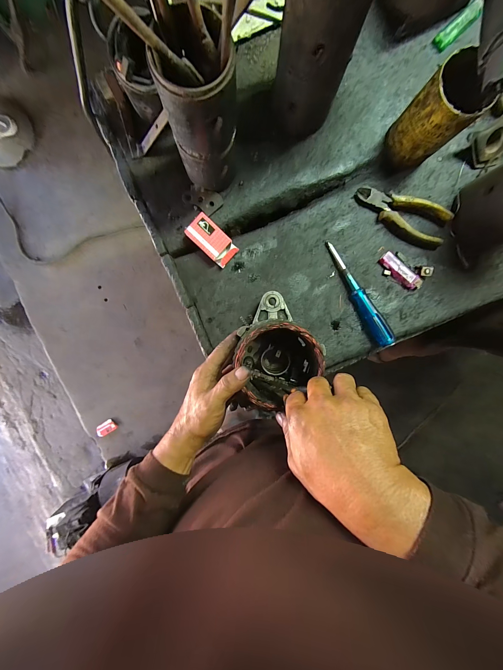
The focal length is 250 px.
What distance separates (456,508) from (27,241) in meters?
1.726

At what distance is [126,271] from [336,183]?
43.45 inches

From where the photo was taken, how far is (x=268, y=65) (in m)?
0.391

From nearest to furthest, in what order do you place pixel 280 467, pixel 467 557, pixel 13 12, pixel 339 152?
pixel 467 557 → pixel 280 467 → pixel 339 152 → pixel 13 12

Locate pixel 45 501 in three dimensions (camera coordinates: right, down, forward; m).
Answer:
(-1.490, 1.209, 1.829)

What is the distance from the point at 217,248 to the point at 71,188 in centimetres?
132.0

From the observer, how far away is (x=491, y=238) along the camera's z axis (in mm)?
378

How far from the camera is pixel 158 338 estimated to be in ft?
4.120

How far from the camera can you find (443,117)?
30.6 cm

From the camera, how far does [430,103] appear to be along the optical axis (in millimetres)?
308

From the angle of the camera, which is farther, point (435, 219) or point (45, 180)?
point (45, 180)

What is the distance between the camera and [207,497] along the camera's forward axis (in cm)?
27.6

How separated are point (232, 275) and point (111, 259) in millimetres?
1054

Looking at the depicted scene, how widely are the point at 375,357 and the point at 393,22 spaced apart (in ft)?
3.451

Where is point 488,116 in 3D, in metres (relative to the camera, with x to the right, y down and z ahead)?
(0.378, -0.349, 0.402)

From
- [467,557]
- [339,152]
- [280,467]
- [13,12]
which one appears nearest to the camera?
[467,557]

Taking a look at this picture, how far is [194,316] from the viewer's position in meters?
0.414

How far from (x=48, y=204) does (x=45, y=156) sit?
0.221 m

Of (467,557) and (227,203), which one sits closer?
(467,557)

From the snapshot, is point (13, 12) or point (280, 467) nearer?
point (280, 467)

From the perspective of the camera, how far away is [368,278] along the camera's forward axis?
43.1 centimetres

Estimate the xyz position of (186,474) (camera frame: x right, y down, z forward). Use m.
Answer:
(-0.084, 0.180, 0.326)

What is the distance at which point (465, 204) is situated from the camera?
389 mm
